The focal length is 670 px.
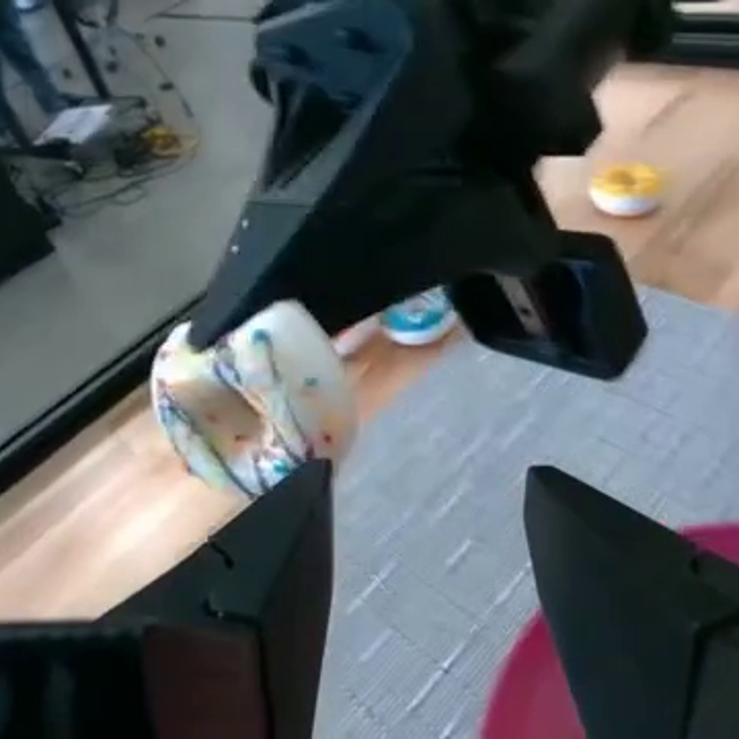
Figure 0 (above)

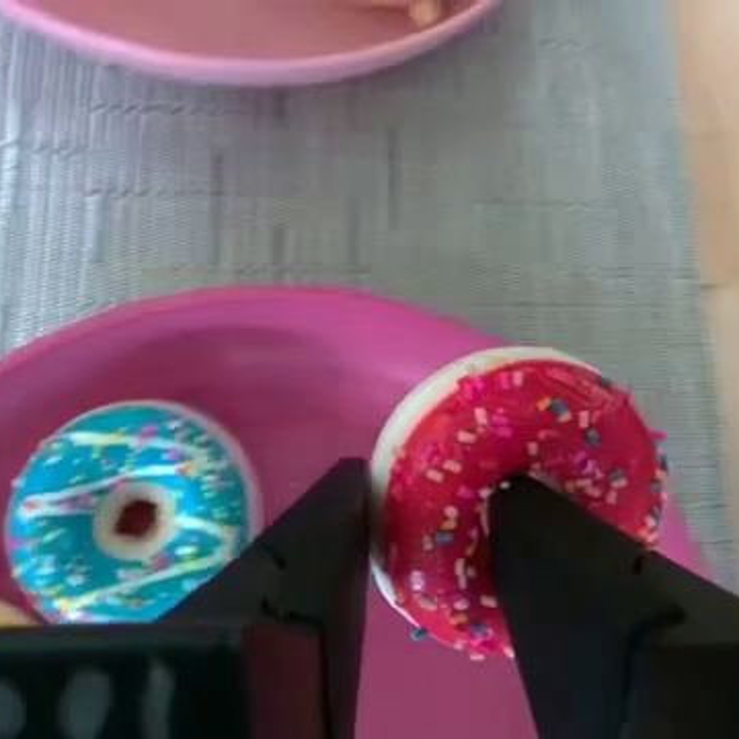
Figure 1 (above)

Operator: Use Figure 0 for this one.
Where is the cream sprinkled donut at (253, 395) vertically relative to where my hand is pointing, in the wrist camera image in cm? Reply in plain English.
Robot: Around 0.4 cm up, I think.
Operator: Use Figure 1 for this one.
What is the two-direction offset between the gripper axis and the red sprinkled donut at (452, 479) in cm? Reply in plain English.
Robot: Roughly 0.0 cm right and 1.0 cm up.
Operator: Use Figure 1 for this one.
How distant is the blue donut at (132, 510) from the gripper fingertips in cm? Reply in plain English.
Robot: Approximately 6.8 cm.
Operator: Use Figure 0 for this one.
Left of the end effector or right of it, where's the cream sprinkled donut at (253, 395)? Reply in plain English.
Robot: For the cream sprinkled donut at (253, 395), it's left.
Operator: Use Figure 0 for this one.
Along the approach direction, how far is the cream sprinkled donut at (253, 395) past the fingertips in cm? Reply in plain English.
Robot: Approx. 3.2 cm.
